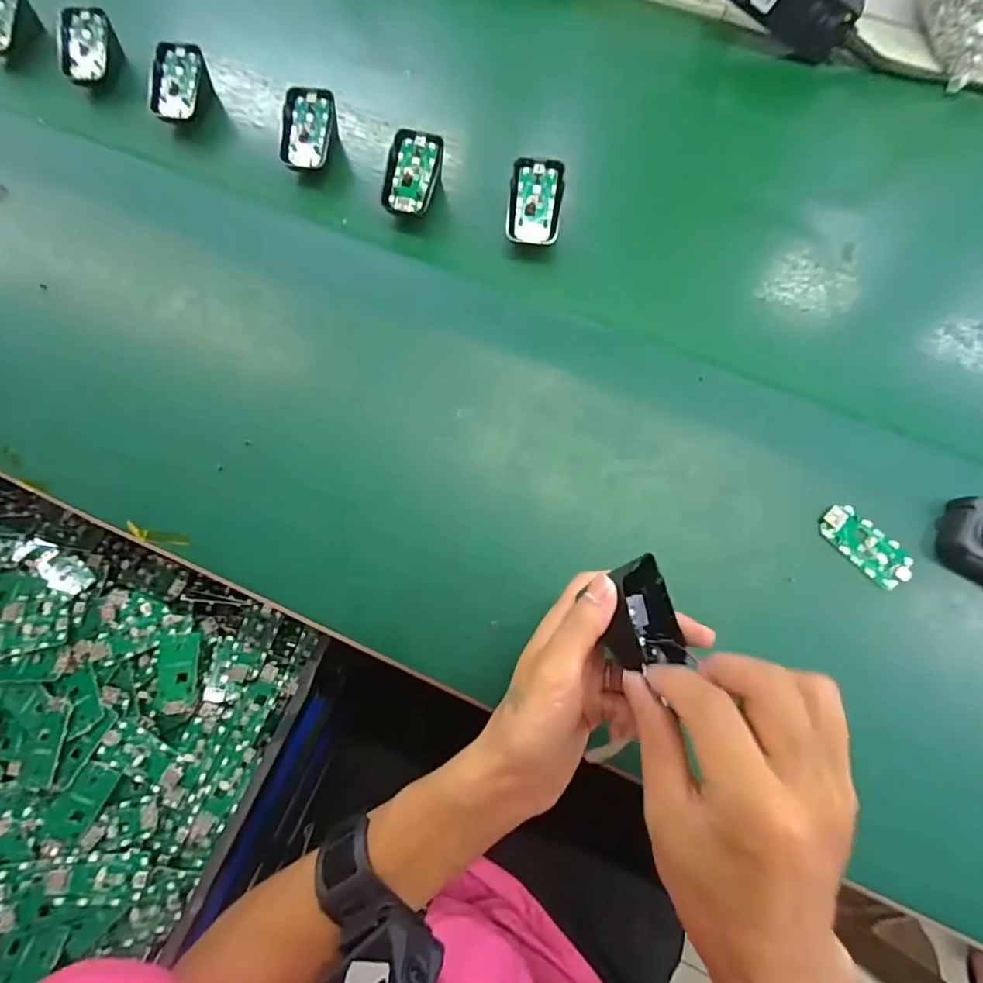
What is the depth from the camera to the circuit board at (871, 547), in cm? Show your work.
Edge pixels: (825, 510), (908, 582)
Real span parallel to the image plane ≈ 7.7 cm
Apparent span = √((908 − 825)² + (582 − 510)²) = 110 px
Focal length ≈ 530 px
Depth = focal length × real span / apparent span = 530 × 7.7 / 110 = 37.1 cm
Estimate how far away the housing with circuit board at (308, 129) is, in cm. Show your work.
Edge pixels: (311, 88), (307, 171)
Real span parallel to the image plane ≈ 7.5 cm
Apparent span = √((311 − 307)² + (171 − 88)²) = 83 px
Depth = focal length × real span / apparent span = 530 × 7.5 / 83 = 47.9 cm
